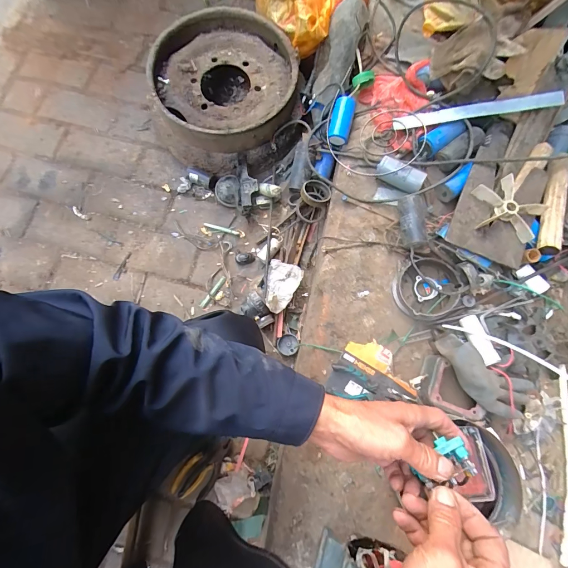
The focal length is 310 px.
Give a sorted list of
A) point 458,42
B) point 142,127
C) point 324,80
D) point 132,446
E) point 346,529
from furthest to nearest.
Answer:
1. point 142,127
2. point 324,80
3. point 458,42
4. point 346,529
5. point 132,446

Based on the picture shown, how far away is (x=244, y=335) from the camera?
1.359 ft

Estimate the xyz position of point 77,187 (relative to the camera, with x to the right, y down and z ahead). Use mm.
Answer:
(-654, -306, 979)

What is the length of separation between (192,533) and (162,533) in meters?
0.24

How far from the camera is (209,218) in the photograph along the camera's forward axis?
91.2 cm

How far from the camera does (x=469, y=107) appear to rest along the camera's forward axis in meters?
0.69

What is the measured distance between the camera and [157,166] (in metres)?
0.97

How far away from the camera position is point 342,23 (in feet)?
2.52

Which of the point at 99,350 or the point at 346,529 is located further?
the point at 346,529

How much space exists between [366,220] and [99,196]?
2.680ft

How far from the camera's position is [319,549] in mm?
565

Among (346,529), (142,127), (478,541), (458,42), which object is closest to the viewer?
(478,541)

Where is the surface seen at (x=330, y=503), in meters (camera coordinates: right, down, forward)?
(0.088, 0.415, 0.584)

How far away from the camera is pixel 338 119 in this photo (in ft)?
2.49

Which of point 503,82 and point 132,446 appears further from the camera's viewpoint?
point 503,82

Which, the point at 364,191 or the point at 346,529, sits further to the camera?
the point at 364,191

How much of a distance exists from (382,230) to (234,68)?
0.70 m

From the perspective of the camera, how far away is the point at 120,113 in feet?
3.40

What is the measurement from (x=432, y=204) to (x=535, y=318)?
32.1cm

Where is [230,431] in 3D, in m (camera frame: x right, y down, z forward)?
(-0.055, 0.152, 0.317)

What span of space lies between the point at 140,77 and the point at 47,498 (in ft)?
4.39

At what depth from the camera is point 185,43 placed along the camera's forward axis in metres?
0.90

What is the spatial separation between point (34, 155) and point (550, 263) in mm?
1469
